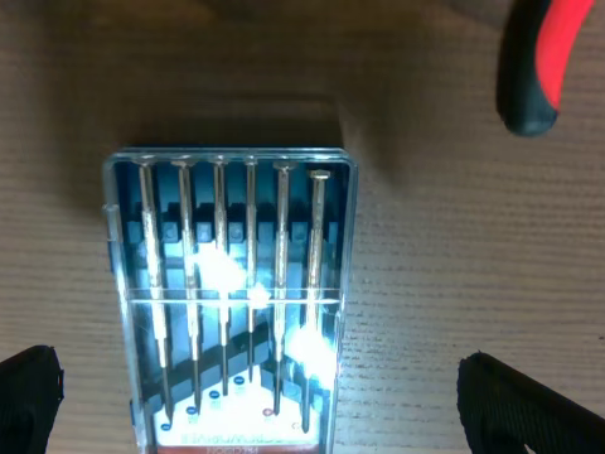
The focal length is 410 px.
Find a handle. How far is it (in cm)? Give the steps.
Pixel: (545, 23)
Endpoints: (501, 50), (565, 70)
Span in pixels = sqrt((565 - 501)^2 + (70 - 50)^2) = 67 px
Actual span: about 1.8 cm
Distance = focal length * actual span / span in pixels = 410 * 1.8 / 67 = 11.0 cm
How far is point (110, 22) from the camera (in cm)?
11.3
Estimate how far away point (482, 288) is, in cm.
14.4
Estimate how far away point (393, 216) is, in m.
0.134
